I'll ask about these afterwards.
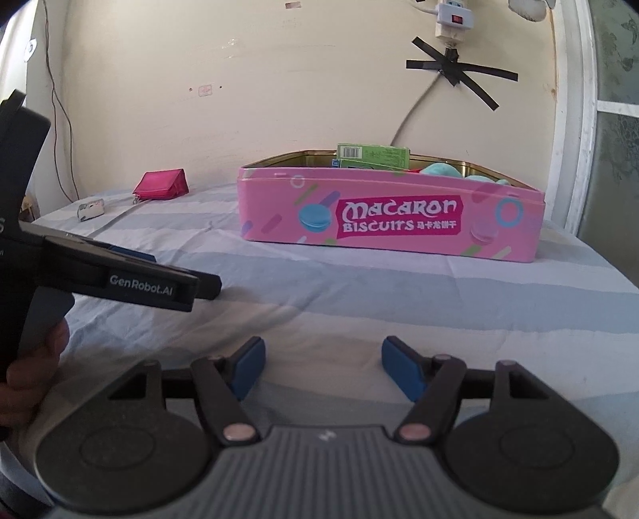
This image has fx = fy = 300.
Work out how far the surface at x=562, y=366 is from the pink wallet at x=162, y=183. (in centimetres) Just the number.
63.2
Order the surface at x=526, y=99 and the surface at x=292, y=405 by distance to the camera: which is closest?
surface at x=292, y=405
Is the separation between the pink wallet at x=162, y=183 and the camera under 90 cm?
Yes
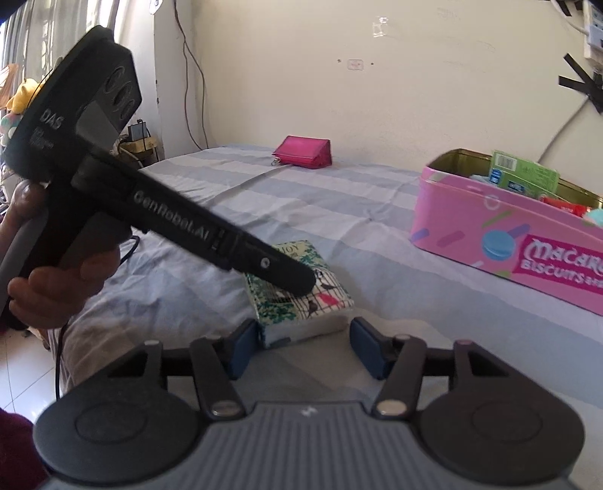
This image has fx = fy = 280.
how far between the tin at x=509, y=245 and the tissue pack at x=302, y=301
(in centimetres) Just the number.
16.3
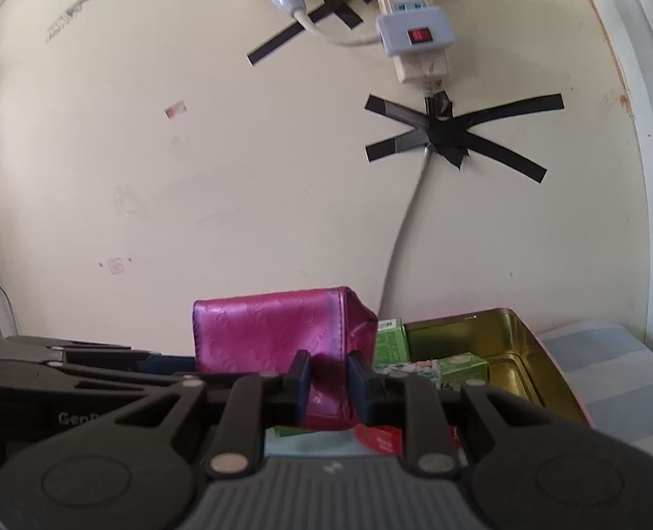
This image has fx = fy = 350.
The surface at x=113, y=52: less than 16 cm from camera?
No
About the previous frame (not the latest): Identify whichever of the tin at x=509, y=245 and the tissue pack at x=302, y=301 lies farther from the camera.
tin
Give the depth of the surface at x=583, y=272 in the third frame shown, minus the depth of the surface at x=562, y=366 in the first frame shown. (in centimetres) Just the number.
18.1
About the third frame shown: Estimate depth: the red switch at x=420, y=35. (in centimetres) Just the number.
25.9
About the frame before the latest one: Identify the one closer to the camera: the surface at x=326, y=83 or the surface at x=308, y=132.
surface at x=326, y=83
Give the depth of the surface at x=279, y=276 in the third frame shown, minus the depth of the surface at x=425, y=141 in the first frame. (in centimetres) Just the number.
-9.3
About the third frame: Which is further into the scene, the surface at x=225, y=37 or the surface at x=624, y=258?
surface at x=225, y=37
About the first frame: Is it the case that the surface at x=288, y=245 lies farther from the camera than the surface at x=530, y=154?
No
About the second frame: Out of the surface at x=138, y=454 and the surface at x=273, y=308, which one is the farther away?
surface at x=273, y=308
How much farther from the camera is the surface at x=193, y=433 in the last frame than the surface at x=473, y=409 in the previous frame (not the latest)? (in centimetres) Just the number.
2.1
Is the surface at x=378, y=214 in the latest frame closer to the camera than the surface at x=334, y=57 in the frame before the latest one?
Yes
